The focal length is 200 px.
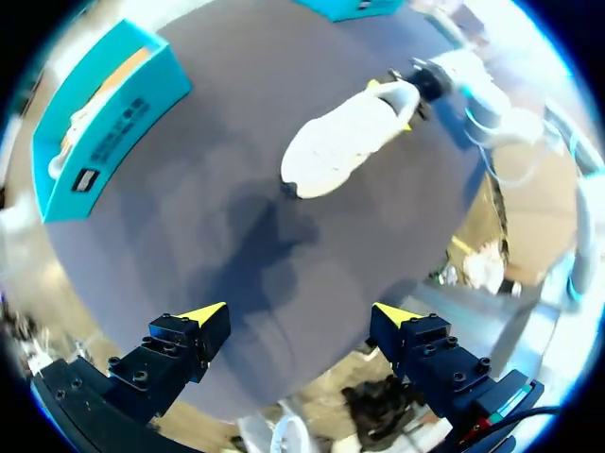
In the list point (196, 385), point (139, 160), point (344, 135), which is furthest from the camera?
point (196, 385)

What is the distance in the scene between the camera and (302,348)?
367 mm

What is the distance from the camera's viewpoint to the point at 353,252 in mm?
363

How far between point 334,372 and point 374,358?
1.218 ft

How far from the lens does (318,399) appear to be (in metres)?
1.33

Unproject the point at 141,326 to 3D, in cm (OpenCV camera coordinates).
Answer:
(-35.0, 20.9, 29.6)

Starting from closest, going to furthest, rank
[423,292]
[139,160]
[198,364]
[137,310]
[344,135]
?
[198,364], [344,135], [139,160], [137,310], [423,292]

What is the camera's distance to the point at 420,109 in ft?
0.94

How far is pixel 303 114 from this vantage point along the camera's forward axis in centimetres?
31.8

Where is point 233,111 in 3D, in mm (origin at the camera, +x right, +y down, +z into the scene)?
(-120, -211, 293)

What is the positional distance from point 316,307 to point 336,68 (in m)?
0.50

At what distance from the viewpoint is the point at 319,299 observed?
0.36m

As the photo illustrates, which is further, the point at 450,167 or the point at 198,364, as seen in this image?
the point at 450,167

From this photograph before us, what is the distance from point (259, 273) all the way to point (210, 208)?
0.14m

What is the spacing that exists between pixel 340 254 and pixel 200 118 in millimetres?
358

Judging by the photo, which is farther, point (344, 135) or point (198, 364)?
point (344, 135)

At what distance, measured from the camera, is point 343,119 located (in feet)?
0.80

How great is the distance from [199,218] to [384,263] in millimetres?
358

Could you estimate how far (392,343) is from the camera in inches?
3.13

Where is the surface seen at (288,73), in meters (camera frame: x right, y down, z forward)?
(-0.024, -0.311, 0.302)

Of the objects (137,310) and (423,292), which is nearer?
(137,310)

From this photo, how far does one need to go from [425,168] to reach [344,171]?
25.7 centimetres

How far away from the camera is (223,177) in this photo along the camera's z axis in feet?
1.00
